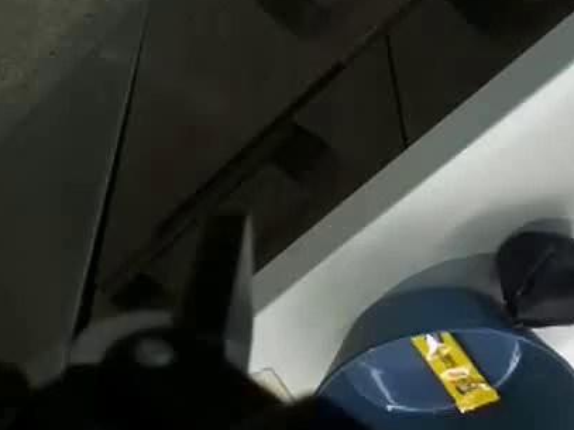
Query: From this vantage point, how far off is the surface at 75,237 (m)? No need to be exact. Reply in plain English.
Result: The surface at 75,237 has a depth from the camera of 1.15 meters.
Query: What's the range from the camera to the surface at 129,51 (m)? No need to be exact. Reply in plain English.
Result: The camera sees the surface at 129,51 at a depth of 1.58 meters.
Query: Which of the surface at 141,305 and the surface at 59,7 is the camera farther from? Reply in plain English.
Result: Of the pair the surface at 141,305 and the surface at 59,7, the one farther out is the surface at 59,7.
Query: Is the surface at 332,179 more remote from the camera than the surface at 411,332?
Result: Yep
Query: How far back from the lens is the surface at 384,425 (m)? No need to be exact. Reply in plain English.
Result: By my estimate, the surface at 384,425 is 0.70 meters from the camera.
Query: how far the surface at 384,425 from the surface at 59,7
In m, please. No need to be exact. Reply in plain English.
Result: The real-world distance between the surface at 384,425 and the surface at 59,7 is approximately 1.02 meters.
Query: how far between the surface at 129,51 and the surface at 75,237
In m, please. No need to be exact. Reply in plain English.
Result: A string stretched from the surface at 129,51 to the surface at 75,237 would measure 0.51 meters.
